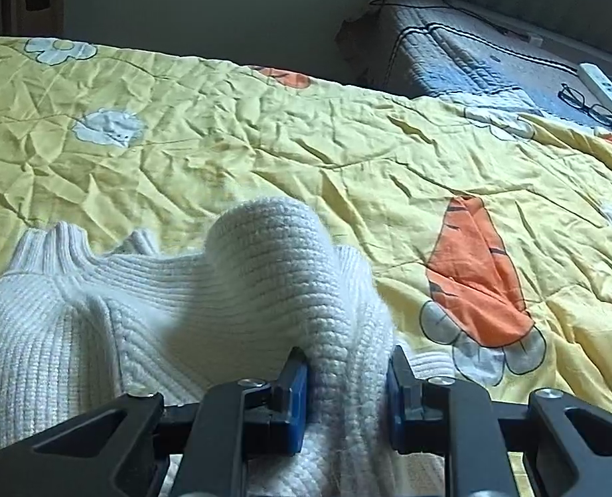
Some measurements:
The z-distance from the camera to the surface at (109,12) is 1.235 metres.
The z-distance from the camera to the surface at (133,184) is 0.399 metres.
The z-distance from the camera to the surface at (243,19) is 1.291 metres.
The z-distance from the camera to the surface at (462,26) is 1.018 metres.
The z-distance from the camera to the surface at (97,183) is 0.391 metres.
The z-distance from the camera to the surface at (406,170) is 0.499 metres.
